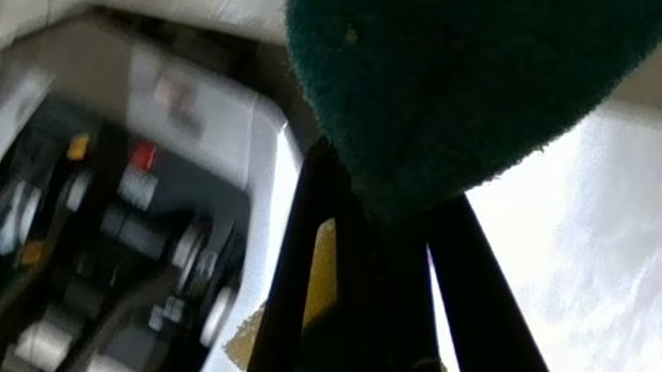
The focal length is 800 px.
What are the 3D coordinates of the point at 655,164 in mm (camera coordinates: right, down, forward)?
(431, -29, 1088)

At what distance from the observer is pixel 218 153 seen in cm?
88.1

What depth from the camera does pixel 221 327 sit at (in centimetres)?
97.8

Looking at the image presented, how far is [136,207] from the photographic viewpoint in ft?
3.054

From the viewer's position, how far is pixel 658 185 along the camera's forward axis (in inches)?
42.85

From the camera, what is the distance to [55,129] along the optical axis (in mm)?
921

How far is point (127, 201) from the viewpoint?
36.70 inches

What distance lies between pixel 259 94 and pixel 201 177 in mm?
118

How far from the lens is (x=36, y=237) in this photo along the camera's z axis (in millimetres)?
971

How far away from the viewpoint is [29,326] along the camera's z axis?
899mm

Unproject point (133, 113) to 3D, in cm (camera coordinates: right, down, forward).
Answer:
(-22.6, -8.1, 89.0)

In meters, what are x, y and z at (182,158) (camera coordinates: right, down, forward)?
(-0.171, -0.031, 0.894)

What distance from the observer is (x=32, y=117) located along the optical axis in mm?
921
